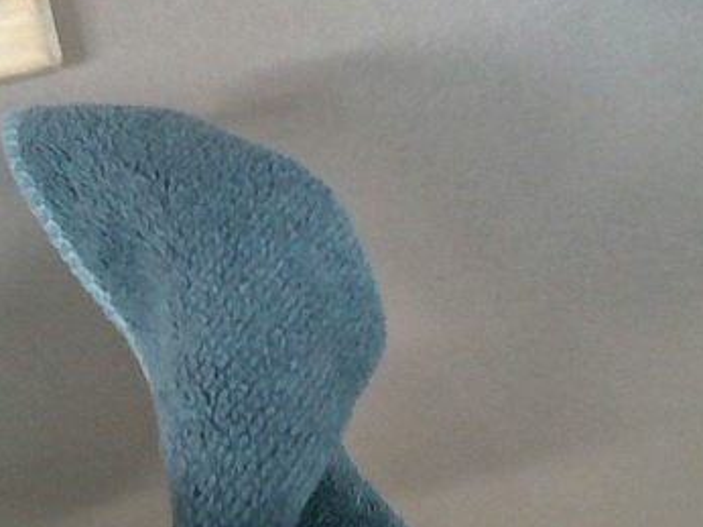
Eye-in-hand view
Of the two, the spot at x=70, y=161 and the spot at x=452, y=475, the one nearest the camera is the spot at x=70, y=161.
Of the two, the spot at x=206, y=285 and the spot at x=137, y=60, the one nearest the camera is the spot at x=206, y=285.
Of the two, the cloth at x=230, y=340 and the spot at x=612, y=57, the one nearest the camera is the cloth at x=230, y=340.
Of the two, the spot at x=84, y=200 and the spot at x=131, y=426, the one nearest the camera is the spot at x=84, y=200.
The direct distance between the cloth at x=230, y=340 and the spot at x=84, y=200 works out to 4.0cm.
